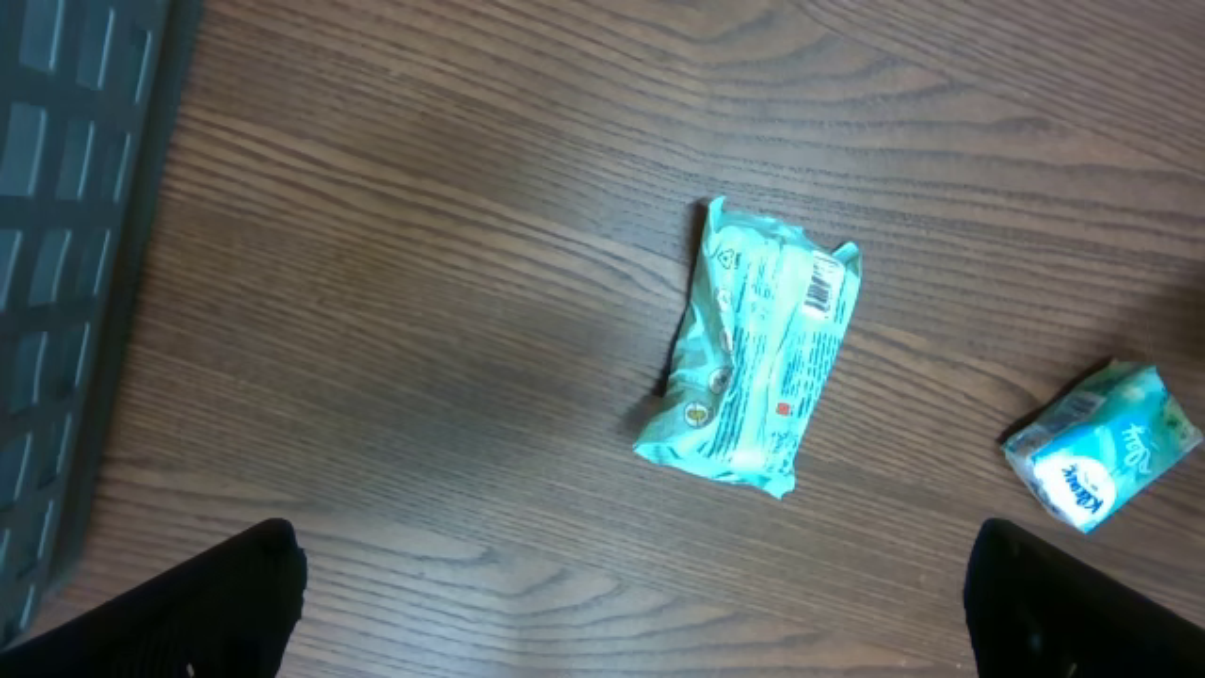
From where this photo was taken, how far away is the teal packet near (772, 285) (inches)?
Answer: 10.6in
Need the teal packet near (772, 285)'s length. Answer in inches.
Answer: 4.7in
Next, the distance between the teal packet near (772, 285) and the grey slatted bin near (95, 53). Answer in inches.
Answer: 10.0in
